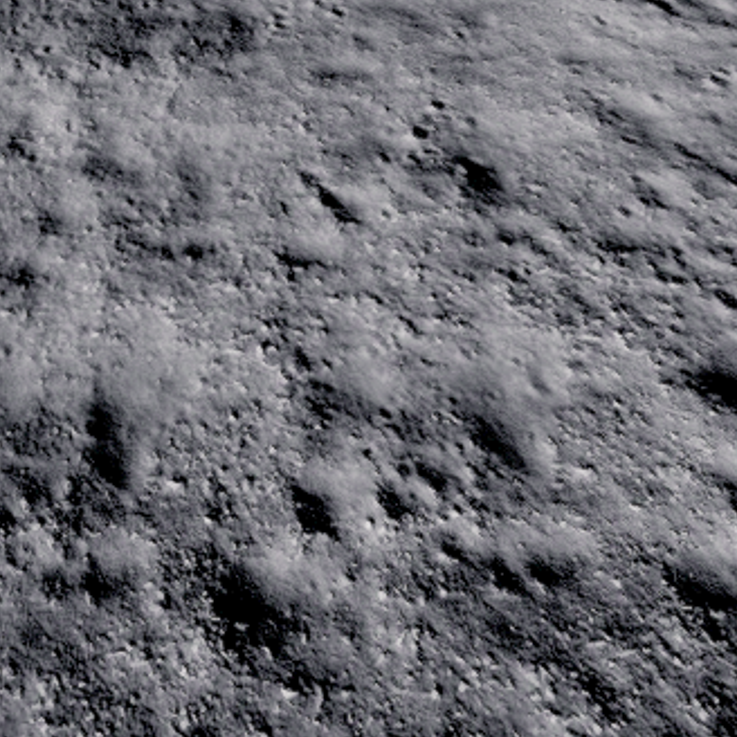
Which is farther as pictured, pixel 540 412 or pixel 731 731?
pixel 540 412

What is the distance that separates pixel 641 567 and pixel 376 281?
4.30m

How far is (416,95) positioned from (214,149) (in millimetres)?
3267

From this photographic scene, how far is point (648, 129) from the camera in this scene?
32.4 ft

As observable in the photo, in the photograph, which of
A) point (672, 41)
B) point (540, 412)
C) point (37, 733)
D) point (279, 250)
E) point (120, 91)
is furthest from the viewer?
point (120, 91)

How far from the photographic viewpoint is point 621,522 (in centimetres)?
698

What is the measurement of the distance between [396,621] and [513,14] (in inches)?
397

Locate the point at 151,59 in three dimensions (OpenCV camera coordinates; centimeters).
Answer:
(-381, -549, 1222)

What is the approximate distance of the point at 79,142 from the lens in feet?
36.7

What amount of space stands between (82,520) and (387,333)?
3.62 m

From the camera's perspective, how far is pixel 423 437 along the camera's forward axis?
25.4ft

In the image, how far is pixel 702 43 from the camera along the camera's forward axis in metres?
10.8

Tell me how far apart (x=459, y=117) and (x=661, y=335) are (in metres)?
4.70

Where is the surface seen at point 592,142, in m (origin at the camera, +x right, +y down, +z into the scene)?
(3.28, -3.31, 9.84)

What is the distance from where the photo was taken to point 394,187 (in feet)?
32.2

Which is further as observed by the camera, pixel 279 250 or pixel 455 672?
pixel 279 250

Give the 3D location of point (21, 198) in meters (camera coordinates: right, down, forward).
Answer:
(-5.00, -2.54, 10.59)

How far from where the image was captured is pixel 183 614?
7.14 meters

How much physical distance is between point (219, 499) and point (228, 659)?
146 cm

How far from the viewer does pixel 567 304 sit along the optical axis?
836 centimetres

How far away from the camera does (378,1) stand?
41.0ft

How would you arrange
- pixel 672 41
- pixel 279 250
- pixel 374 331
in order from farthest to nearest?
pixel 672 41
pixel 279 250
pixel 374 331

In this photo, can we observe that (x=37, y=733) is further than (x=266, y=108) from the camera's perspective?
No
